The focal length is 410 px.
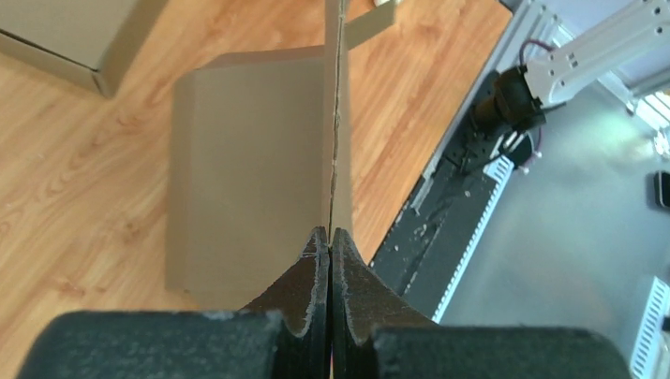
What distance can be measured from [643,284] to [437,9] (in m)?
0.60

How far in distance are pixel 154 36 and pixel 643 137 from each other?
2.922 ft

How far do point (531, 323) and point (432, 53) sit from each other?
0.46 m

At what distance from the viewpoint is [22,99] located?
47.7 cm

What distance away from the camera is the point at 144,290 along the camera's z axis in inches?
18.62

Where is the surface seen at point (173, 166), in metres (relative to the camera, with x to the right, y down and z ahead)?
(-0.204, -0.030, 0.510)

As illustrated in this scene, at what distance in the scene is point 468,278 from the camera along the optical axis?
0.60 metres

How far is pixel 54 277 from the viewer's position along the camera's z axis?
448 mm

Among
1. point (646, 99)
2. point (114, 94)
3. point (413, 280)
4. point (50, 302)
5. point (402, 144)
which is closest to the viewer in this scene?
point (50, 302)

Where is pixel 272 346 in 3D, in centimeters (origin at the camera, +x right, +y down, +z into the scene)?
(-0.5, 1.3, 3.2)

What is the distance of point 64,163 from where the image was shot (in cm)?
47.6

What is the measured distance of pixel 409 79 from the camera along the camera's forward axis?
65.2 centimetres

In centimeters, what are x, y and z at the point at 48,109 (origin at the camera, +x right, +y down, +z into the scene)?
(-34.6, -9.7, 48.3)

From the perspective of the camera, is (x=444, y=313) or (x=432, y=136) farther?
(x=432, y=136)

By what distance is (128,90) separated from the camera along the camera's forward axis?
0.52m

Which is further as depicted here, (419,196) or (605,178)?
(605,178)

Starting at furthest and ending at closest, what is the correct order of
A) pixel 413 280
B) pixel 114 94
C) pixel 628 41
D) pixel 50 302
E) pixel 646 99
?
pixel 646 99
pixel 413 280
pixel 114 94
pixel 50 302
pixel 628 41

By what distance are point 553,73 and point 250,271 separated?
0.43 metres

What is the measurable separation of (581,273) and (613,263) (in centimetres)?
7.7

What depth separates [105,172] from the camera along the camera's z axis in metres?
0.49

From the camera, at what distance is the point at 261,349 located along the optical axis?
0.104 ft

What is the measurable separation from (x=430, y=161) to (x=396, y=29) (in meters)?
0.23

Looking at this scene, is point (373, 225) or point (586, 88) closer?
point (373, 225)
